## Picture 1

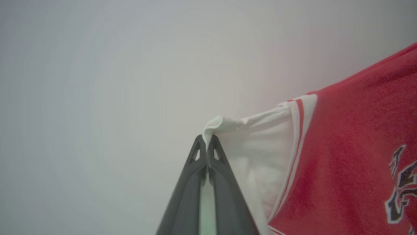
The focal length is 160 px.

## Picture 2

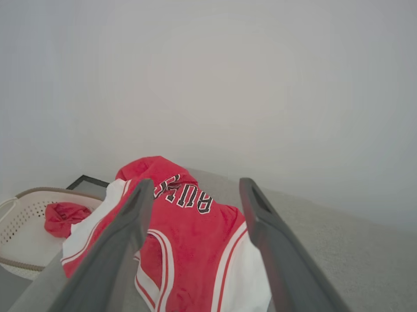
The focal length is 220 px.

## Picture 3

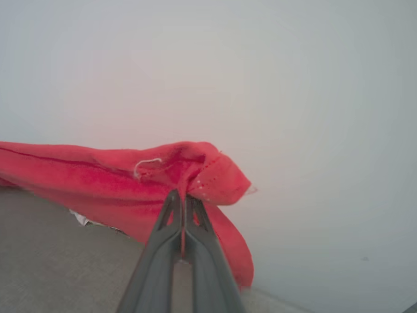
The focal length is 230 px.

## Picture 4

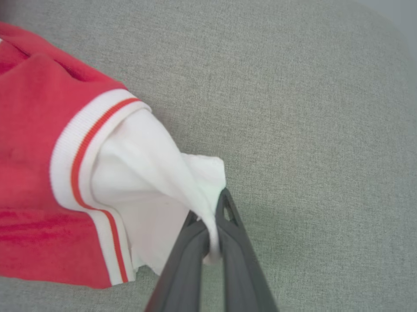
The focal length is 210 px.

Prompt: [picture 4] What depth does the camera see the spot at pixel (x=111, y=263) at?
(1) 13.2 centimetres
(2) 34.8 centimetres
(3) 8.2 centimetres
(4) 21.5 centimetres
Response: 1

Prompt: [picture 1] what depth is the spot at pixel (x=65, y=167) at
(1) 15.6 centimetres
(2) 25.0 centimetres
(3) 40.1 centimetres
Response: 2

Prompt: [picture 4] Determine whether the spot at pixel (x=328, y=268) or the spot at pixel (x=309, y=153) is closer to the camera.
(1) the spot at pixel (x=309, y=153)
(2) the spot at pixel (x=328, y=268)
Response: 2

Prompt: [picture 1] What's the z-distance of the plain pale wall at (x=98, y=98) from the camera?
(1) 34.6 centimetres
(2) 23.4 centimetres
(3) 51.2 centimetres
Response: 2

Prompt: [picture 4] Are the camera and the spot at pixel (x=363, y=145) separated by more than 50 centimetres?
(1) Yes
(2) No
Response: 2

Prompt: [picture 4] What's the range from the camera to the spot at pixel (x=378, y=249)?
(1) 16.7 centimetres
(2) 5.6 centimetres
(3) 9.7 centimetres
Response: 1

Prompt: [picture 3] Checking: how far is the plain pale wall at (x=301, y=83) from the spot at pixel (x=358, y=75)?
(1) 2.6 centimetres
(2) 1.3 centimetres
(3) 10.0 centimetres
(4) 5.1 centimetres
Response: 4

